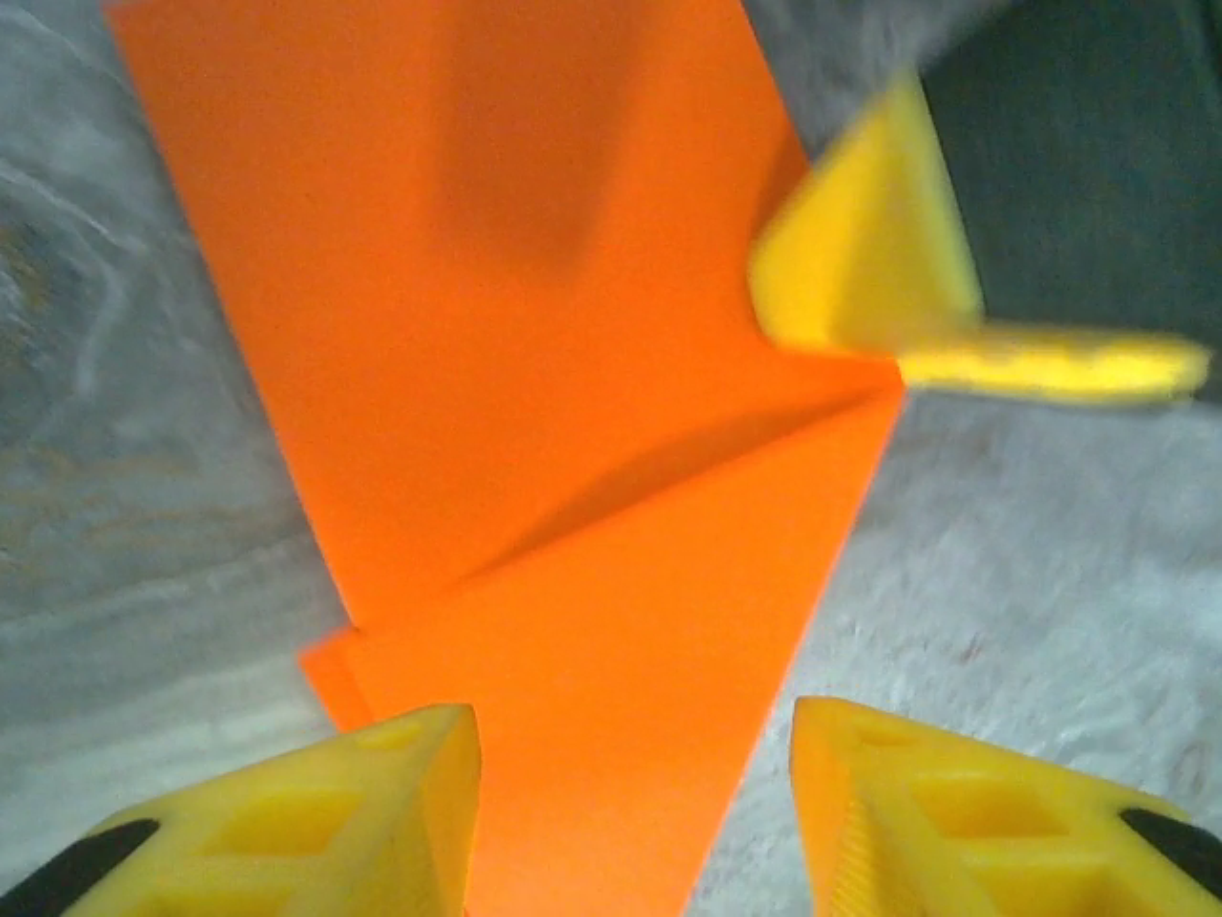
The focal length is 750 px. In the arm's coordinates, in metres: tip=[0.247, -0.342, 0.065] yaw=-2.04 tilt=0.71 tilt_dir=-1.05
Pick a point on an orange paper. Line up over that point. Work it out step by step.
Orange paper: pixel (535, 383)
Where the gripper would land: (540, 694)
Gap right in the image ≈ -0.002 m
Gap up in the image ≈ 0.053 m
Image right, in the arm's axes = (cos(yaw), sin(yaw)) = (cos(-2.04), sin(-2.04)) = (-0.452, -0.892)
Image up, in the arm's axes = (-sin(yaw), cos(yaw)) = (0.892, -0.452)
Move = gap right · image right + gap up · image up = -0.002 · (-0.452, -0.892) + 0.053 · (0.892, -0.452) = (0.048, -0.022) m
Target = tip + move = (0.247, -0.342) + (0.048, -0.022) = (0.295, -0.364) m
Length of the move = √(0.048² + (-0.022)²) = 0.053 m
Lined up already (within 0.02 m)? 0.053 ≥ 0.02, so no
